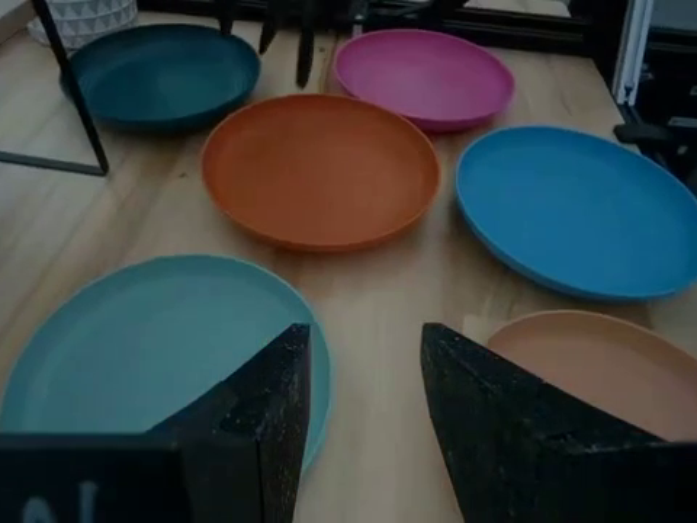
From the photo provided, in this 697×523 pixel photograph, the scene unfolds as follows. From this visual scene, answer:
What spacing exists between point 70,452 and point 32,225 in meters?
0.404

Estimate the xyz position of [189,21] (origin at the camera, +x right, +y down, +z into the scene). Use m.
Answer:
(-0.212, -0.320, 0.618)

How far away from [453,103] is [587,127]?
0.153 m

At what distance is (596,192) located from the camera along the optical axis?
439 millimetres

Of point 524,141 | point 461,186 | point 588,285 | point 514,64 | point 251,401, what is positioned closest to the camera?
point 251,401

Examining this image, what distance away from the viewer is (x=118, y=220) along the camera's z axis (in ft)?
1.227

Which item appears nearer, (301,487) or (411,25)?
(301,487)

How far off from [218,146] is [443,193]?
0.206 m

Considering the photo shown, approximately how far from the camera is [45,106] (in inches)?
18.34

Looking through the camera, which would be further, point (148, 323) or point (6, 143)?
point (6, 143)

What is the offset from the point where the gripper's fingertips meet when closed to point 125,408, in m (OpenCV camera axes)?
(-0.139, 0.068, 0.164)

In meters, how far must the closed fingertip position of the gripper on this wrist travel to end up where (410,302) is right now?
0.243

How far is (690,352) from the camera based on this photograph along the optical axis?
34.6 cm

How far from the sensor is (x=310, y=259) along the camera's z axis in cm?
36.7

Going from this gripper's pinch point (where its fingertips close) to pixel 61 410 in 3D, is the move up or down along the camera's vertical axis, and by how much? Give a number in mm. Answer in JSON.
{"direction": "down", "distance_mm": 68}

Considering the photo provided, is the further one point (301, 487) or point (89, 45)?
point (89, 45)

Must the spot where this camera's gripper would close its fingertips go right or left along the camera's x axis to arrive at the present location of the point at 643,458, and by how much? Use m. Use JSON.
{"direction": "right", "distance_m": 0.021}

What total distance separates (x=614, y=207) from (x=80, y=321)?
440 mm

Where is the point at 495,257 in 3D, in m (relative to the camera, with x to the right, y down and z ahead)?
(0.119, -0.003, 0.388)

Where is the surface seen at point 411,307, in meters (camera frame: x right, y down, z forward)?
(0.046, 0.034, 0.347)

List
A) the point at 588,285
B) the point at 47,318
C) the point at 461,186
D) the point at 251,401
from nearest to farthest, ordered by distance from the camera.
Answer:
the point at 251,401 < the point at 47,318 < the point at 588,285 < the point at 461,186

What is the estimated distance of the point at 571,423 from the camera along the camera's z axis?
0.205 ft

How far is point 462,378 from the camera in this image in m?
0.081

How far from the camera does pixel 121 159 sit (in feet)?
1.391

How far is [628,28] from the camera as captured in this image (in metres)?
0.594

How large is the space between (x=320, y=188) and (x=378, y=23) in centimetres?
35.3

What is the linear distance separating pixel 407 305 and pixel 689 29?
26.47 inches
